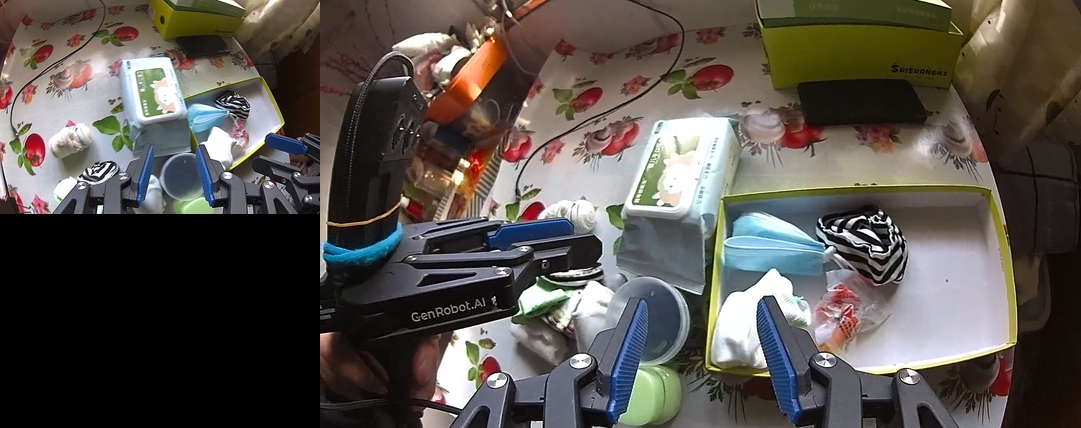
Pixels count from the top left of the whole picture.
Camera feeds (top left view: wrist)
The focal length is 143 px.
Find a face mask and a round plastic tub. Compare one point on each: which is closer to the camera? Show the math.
Face mask: pixel (205, 115), depth ~ 25.5 cm
Round plastic tub: pixel (181, 179), depth ~ 18.4 cm
Compare the depths: 18.4 < 25.5
Closer to the camera: round plastic tub
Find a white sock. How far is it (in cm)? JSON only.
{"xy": [151, 200], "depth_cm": 17.2}
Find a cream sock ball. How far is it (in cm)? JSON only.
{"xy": [70, 141], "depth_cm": 17.4}
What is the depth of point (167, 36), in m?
0.336
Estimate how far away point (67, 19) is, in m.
0.288
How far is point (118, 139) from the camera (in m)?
0.233
